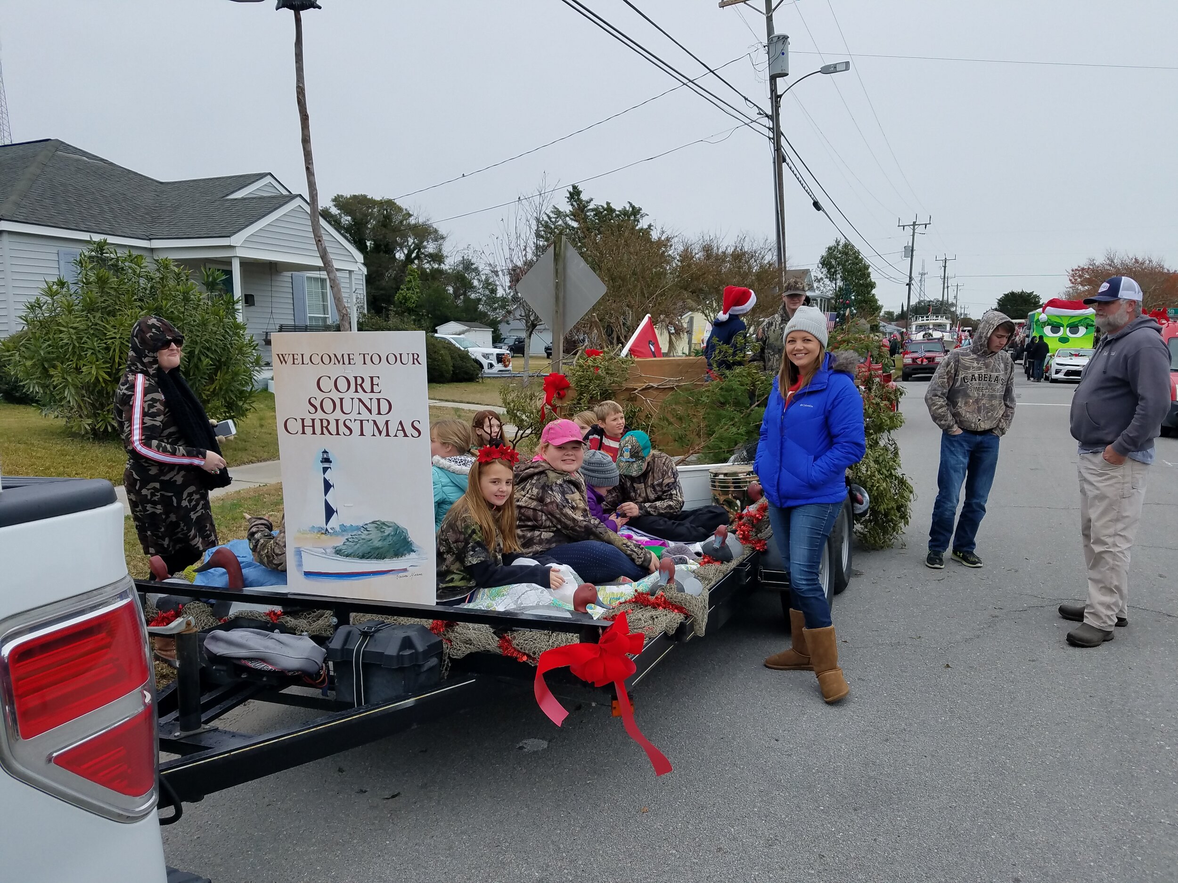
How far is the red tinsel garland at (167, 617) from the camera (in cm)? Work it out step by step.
Edge pixels: (148, 622), (181, 612)
Real size: about 14.2 cm
Size in the image = sqrt((181 - 148)^2 + (622 - 612)^2) = 34 px
Focal length: about 890 px
Depth = focal length * real size / size in the image = 890 * 14.2 / 34 = 371.7 cm
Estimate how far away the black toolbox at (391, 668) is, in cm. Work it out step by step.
Edge pixels: (326, 660), (441, 660)
Real size: about 39.8 cm
Size in the image = 441 - 326 = 115 px
Depth = focal length * real size / size in the image = 890 * 39.8 / 115 = 308.0 cm
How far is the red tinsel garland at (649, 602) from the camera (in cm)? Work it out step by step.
Edge pixels: (618, 605), (689, 612)
Real size: about 30.3 cm
Size in the image = sqrt((689 - 618)^2 + (612 - 605)^2) = 71 px
Depth = focal length * real size / size in the image = 890 * 30.3 / 71 = 379.8 cm
